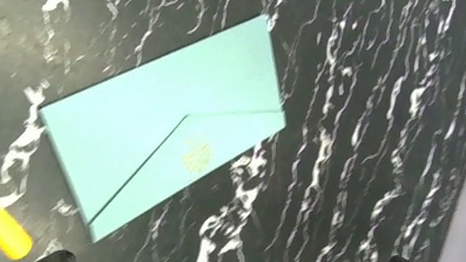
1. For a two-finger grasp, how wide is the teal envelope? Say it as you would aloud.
one hundred seven millimetres
